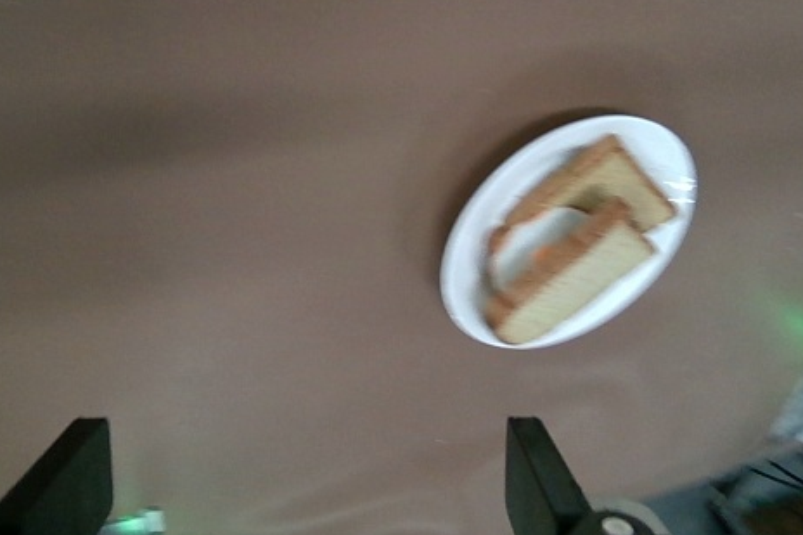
[request] Left or right: which direction should I push the white plate near x=653, y=144 to widen its gap from the photo's centre line?
[reply] right
[request] If I push the white plate near x=653, y=144 from its right side, will it move away from the centre or toward the centre of the photo?
[reply] toward the centre
